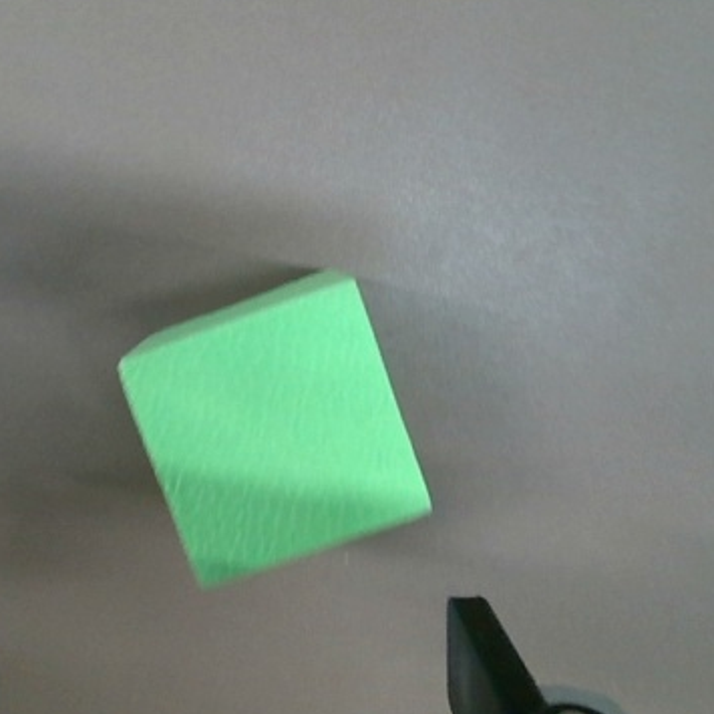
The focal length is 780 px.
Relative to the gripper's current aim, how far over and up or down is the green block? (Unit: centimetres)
0.8 cm right and 4.0 cm up should do it.
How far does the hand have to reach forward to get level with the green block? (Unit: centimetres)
2.7 cm more.
